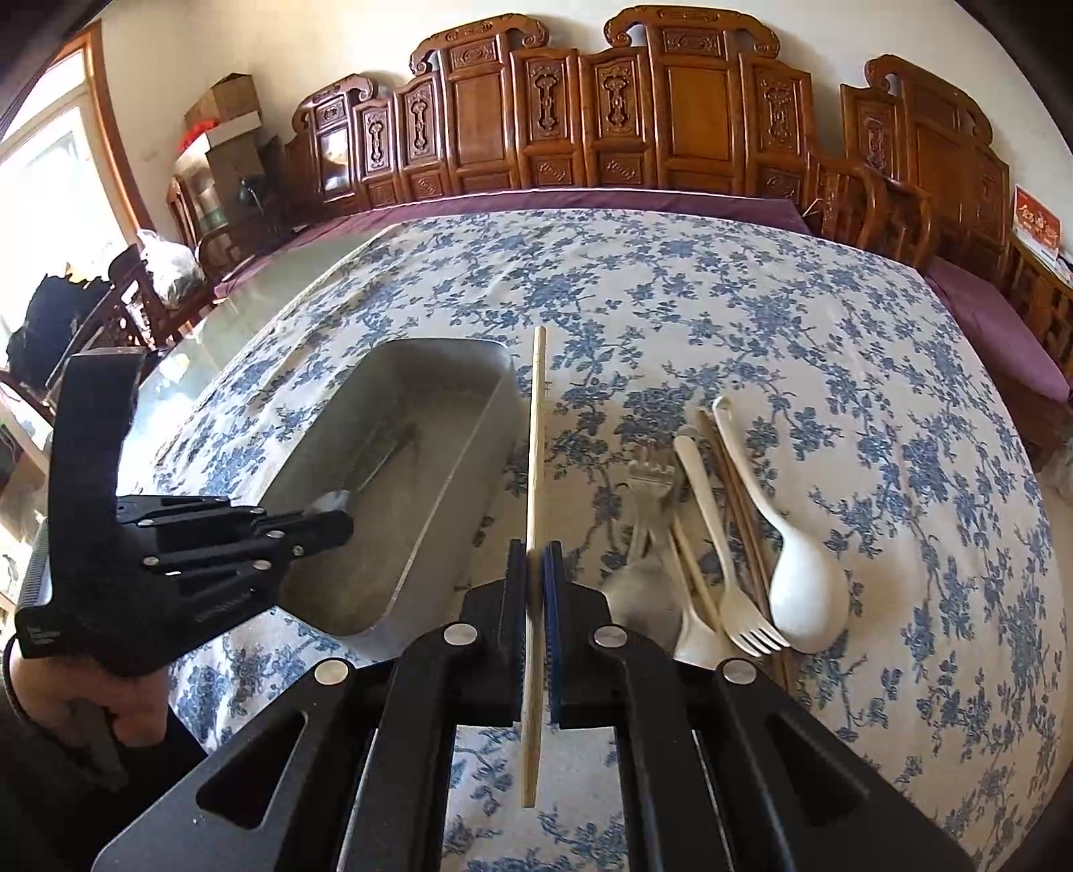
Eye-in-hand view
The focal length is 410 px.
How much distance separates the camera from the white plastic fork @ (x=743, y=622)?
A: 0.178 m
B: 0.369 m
A
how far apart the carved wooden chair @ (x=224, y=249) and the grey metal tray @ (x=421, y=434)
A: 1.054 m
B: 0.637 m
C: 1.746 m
C
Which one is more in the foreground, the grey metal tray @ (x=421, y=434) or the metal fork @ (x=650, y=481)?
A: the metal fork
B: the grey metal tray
A
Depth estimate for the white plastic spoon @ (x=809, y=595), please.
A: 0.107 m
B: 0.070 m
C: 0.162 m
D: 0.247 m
C
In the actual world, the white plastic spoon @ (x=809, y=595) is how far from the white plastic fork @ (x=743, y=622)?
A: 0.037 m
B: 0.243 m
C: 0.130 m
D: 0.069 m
A
